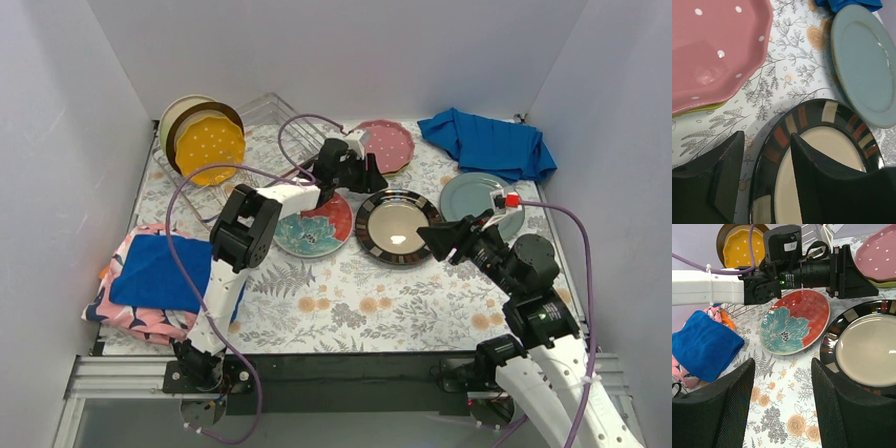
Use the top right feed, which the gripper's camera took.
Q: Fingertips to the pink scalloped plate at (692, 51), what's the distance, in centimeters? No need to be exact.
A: 9 cm
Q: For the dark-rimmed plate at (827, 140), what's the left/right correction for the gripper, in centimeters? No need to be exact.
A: right by 8 cm
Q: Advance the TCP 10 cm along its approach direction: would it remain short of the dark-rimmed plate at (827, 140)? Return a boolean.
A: false
